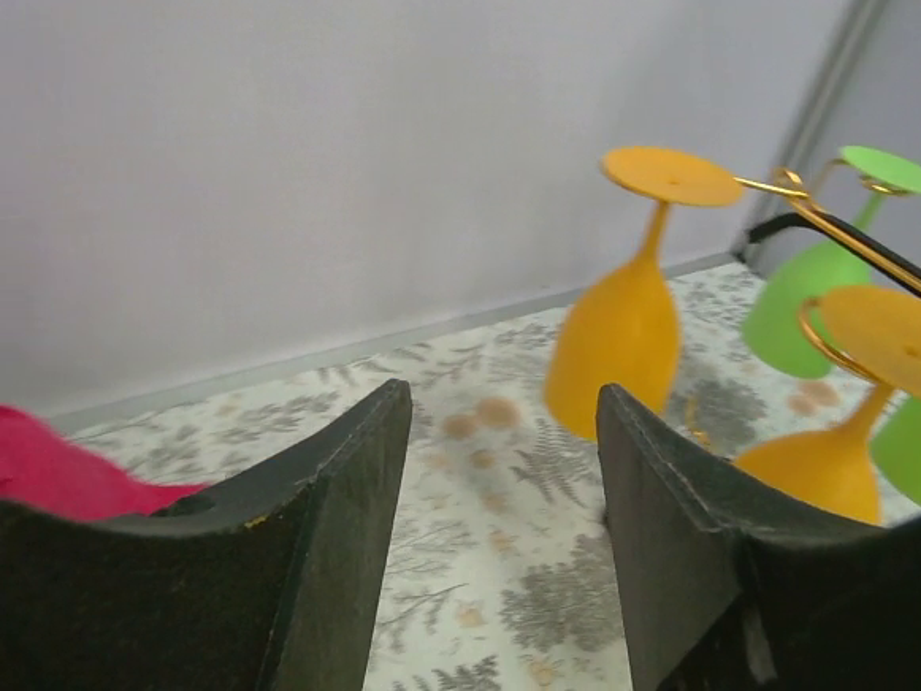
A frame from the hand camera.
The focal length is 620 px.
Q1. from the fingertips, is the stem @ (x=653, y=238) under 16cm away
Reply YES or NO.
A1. NO

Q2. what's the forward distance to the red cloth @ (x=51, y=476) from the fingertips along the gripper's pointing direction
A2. Approx. 6.3cm.

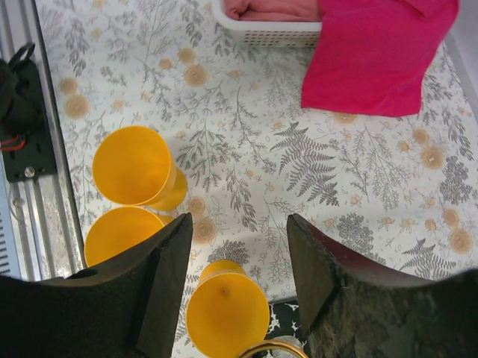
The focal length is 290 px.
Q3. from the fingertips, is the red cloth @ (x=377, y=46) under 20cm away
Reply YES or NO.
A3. NO

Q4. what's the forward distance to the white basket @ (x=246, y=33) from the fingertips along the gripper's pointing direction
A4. Approx. 37.2cm.

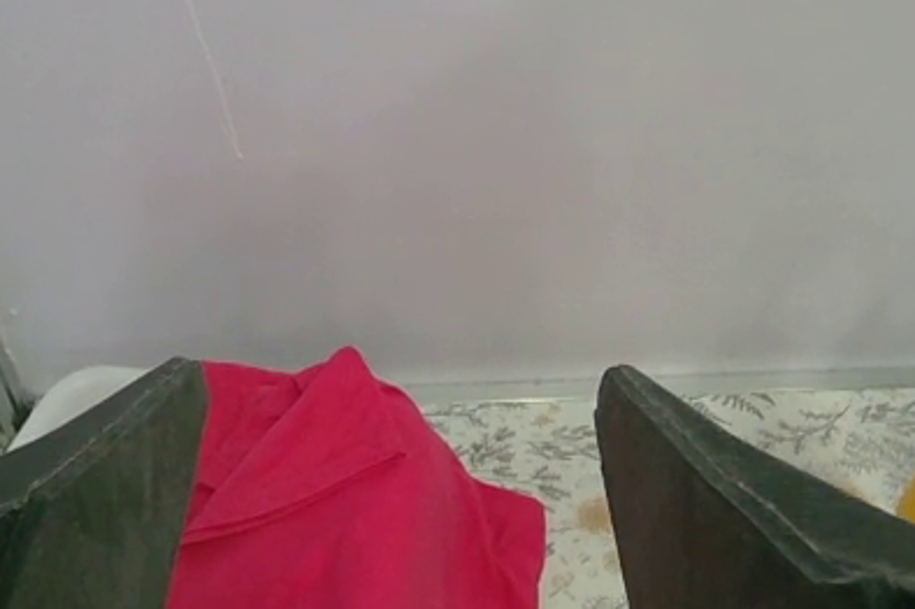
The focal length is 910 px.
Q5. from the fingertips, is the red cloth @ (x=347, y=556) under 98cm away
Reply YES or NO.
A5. YES

